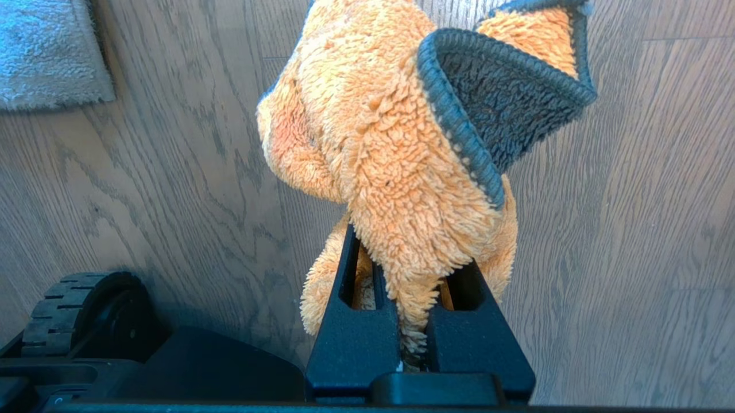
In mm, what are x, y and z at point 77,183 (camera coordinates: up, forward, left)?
(26, 436, 345)

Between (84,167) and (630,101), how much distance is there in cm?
62.7

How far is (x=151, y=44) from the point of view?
1.226 ft

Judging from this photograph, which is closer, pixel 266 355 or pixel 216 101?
pixel 216 101

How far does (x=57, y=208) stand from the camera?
17.68 inches

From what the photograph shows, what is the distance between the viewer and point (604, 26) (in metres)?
0.372

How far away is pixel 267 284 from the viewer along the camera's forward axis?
50.0cm

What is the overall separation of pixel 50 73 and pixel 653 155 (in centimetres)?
65.3

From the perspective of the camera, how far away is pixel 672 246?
0.471m

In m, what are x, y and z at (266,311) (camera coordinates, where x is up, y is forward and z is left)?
(-0.151, 0.520, 0.143)

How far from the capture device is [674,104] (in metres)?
0.403

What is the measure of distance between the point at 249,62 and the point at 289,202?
161 mm

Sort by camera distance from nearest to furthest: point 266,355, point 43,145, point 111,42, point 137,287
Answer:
point 111,42, point 43,145, point 137,287, point 266,355

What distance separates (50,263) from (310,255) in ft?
1.127

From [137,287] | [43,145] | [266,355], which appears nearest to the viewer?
[43,145]

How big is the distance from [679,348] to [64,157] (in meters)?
0.871

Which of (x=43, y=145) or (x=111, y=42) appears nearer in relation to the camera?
(x=111, y=42)

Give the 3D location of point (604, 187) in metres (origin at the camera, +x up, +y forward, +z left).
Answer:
(0.022, 0.444, -0.290)

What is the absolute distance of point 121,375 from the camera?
0.345 m

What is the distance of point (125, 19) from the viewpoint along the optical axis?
36.3 cm

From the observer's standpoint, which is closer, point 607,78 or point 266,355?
point 607,78

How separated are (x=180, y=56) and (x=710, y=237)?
0.666 m

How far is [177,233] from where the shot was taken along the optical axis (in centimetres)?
46.6
